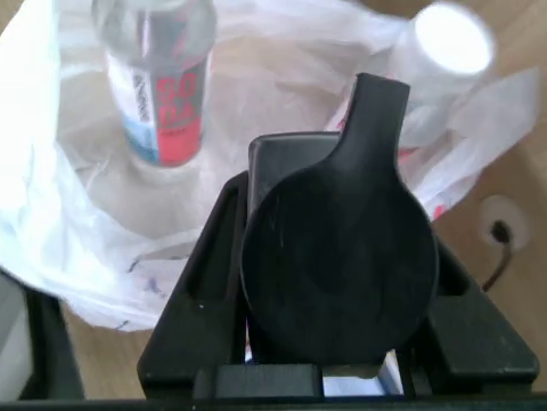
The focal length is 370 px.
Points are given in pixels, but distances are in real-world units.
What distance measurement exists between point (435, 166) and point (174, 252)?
0.708 feet

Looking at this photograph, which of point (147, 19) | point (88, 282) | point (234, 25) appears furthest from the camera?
point (234, 25)

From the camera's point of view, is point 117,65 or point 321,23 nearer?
point 117,65

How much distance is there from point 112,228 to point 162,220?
0.128 feet

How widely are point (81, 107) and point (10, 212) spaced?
5.35 inches

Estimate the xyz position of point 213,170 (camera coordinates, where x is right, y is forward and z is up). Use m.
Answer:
(-0.054, 0.333, 0.031)

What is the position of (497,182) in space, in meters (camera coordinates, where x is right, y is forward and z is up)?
(0.245, 0.401, 0.026)

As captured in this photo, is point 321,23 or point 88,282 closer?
point 88,282

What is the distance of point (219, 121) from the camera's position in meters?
0.34

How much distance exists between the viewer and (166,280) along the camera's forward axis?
0.25 metres

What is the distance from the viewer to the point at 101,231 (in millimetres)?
251

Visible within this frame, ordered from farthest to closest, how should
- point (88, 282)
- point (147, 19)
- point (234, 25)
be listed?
1. point (234, 25)
2. point (88, 282)
3. point (147, 19)

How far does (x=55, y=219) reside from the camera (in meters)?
0.21

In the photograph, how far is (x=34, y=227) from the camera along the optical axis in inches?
7.92

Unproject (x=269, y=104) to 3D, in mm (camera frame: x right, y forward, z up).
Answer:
(-4, 355, 97)

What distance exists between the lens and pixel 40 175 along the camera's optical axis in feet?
0.67

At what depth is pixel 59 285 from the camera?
0.21m

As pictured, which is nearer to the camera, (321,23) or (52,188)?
(52,188)

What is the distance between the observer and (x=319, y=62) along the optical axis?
0.35m

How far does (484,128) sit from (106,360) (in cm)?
33.3

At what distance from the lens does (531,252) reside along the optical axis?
1.247 feet

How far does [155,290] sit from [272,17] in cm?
24.0

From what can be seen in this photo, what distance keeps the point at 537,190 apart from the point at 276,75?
31.0 cm
